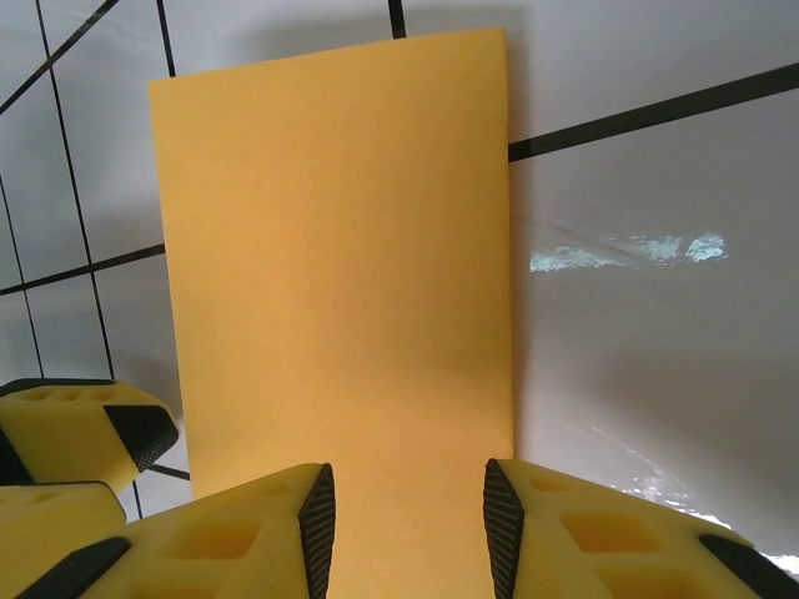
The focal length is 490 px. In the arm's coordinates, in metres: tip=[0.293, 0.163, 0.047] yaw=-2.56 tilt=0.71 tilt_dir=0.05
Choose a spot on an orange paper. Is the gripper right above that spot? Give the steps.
Orange paper: at (333, 181)
Going straight down, the gripper lands at: (484, 435)
Gap right in the picture ≈ -0.033 m
Gap up in the picture ≈ 0.061 m
Picture right, in the arm's axes = (cos(yaw), sin(yaw)) = (cos(-2.56), sin(-2.56)) = (-0.836, -0.549)
Picture up, in the arm's axes = (-sin(yaw), cos(yaw)) = (0.549, -0.836)
Move = gap right * picture right + gap up * picture up = -0.033 * (-0.836, -0.549) + 0.061 * (0.549, -0.836) = (0.061, -0.033) m
Target = tip + move = (0.293, 0.163) + (0.061, -0.033) = (0.354, 0.130) m
Distance to move = sqrt(0.061^2 + (-0.033)^2) = 0.069 m
Lined up (within 0.02 m)? 0.069 >= 0.02, so no
